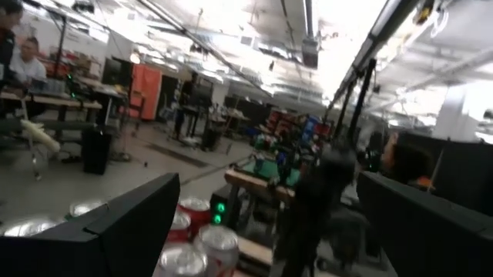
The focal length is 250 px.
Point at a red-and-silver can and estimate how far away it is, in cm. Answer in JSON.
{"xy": [216, 239], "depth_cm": 32.1}
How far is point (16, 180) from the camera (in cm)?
248.8
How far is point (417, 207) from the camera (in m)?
0.074
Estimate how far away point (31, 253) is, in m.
0.042
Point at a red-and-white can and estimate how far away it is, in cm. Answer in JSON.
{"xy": [194, 206], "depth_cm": 40.2}
